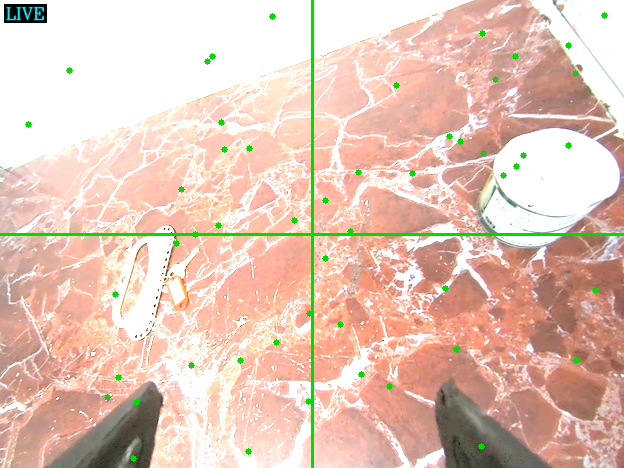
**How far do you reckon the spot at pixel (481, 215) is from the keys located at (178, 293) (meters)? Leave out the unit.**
0.356

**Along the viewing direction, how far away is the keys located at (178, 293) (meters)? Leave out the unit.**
0.346

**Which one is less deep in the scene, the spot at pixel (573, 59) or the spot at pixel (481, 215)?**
spot at pixel (481, 215)

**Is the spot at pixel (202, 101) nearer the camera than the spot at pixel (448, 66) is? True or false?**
false

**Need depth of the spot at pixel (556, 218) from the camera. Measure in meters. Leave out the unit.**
0.221

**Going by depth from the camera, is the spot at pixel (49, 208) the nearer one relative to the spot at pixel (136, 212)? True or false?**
false

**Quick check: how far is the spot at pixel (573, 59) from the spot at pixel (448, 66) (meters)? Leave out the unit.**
0.126

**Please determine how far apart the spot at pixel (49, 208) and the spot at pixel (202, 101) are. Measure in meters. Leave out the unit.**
0.360

